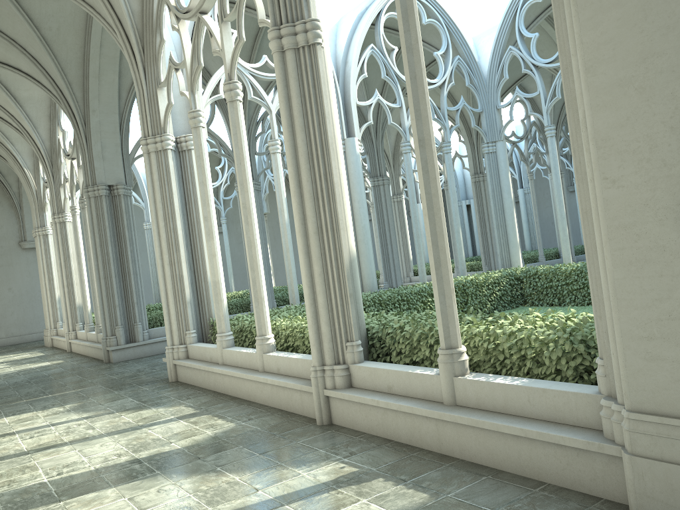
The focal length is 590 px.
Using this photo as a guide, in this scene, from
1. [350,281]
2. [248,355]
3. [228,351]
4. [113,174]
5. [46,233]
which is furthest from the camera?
[46,233]

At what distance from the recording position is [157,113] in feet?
31.9

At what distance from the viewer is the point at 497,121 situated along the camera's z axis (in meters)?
14.5

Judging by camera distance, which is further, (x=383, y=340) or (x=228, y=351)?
(x=228, y=351)

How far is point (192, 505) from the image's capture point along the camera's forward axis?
4.27m

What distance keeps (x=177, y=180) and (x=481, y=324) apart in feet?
21.0

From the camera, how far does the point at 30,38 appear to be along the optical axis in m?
12.5

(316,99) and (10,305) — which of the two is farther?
(10,305)

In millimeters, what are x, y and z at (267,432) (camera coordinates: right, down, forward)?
(-732, 1788, 5927)

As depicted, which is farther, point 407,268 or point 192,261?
point 407,268

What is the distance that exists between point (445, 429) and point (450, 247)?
33.8 metres

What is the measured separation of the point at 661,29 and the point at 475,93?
1203cm

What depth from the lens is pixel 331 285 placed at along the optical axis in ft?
19.5

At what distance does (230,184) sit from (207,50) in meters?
14.9

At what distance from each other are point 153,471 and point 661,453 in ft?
13.1

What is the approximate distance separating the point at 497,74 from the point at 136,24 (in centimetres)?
862

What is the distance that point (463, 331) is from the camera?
17.2ft

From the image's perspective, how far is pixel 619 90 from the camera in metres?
3.14

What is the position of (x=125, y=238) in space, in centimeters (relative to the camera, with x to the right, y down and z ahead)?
(-499, -38, 1372)

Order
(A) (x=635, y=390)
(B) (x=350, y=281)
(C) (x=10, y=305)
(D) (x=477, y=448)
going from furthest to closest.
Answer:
(C) (x=10, y=305), (B) (x=350, y=281), (D) (x=477, y=448), (A) (x=635, y=390)

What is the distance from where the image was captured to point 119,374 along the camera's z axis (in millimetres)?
11406

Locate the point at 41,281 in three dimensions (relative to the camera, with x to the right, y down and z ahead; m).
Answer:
(-10.29, 0.90, 20.30)

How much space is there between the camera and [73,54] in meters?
12.8
